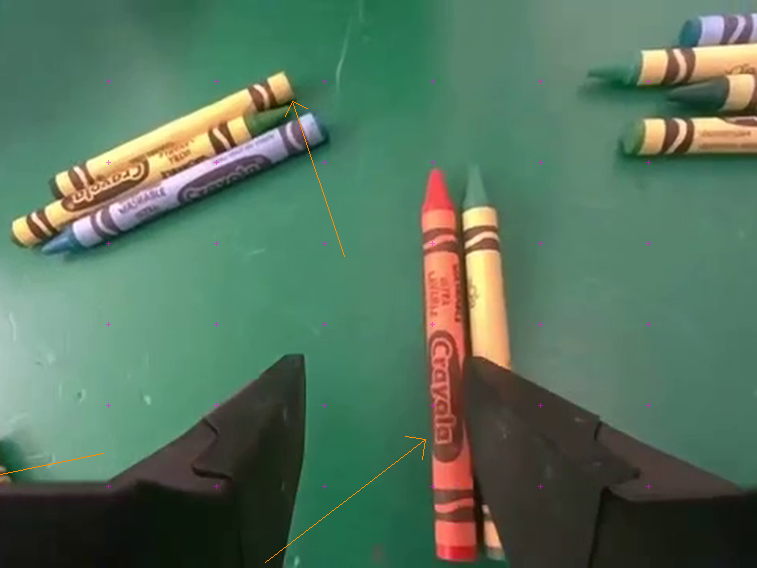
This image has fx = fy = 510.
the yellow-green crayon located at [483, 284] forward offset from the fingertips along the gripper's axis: 1.7 cm
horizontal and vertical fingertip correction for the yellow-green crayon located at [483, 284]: 2.4 cm right and 1.5 cm up
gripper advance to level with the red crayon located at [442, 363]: 0.8 cm
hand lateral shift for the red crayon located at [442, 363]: 1.4 cm right
